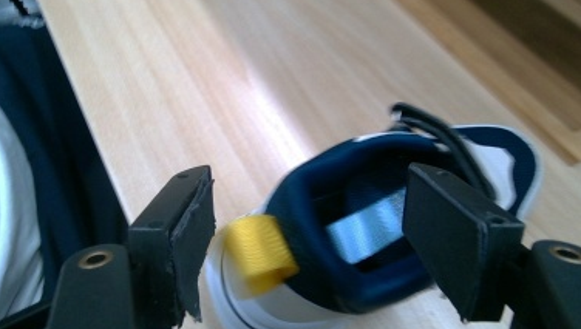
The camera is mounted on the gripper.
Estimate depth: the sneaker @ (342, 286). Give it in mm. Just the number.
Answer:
112
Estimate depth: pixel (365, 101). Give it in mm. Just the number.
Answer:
282
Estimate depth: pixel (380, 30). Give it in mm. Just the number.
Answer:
328
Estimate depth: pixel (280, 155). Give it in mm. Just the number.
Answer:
246
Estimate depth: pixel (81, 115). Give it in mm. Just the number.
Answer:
294
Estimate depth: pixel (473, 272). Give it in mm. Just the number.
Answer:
70
